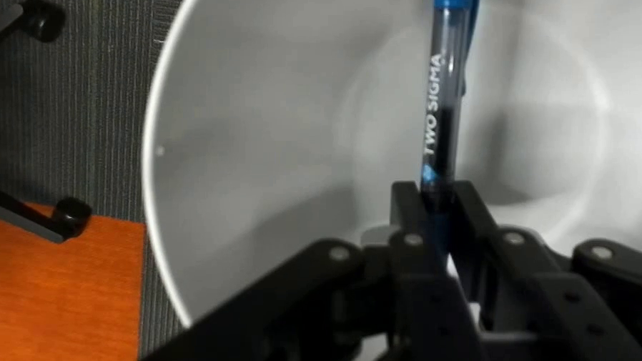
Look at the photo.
Pick the nearer of the spot at (365, 21) and the spot at (349, 189). Reply in plain English.
Answer: The spot at (365, 21), by the look of it.
Less than 2 m between the lens and the spot at (106, 275)?
Answer: Yes
Tell me if the spot at (623, 52) is nearer to the camera than 0.08 m.
Answer: No
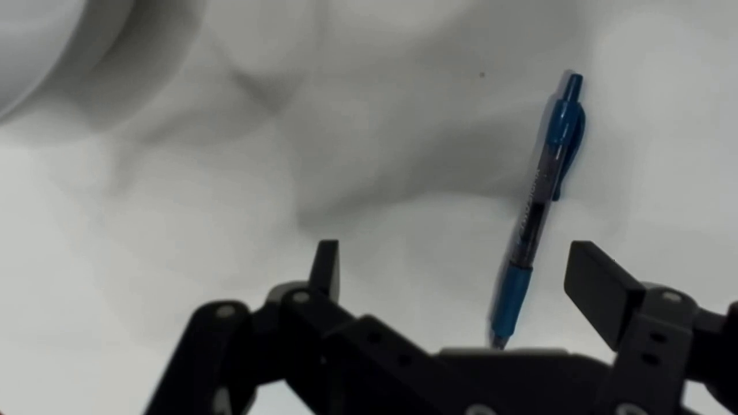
Pick the nearer of the spot at (10, 385) and the spot at (317, 166). Reply in plain English.
Answer: The spot at (317, 166), by the look of it.
Less than 0.09 m between the lens and the spot at (595, 189)?
Answer: No
Tell me if the spot at (570, 215) is nearer to the camera than 0.1 m.
Answer: No
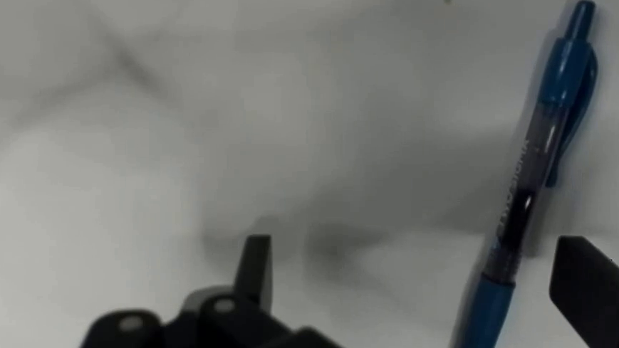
Pick the nearer of the spot at (29, 333) and the spot at (340, 90). Reply in plain English.
Answer: The spot at (340, 90), by the look of it.
Less than 0.07 m between the lens and the spot at (97, 235)?
Answer: No
Tell me if the spot at (342, 174) is nearer to the camera than 0.07 m.
Answer: No
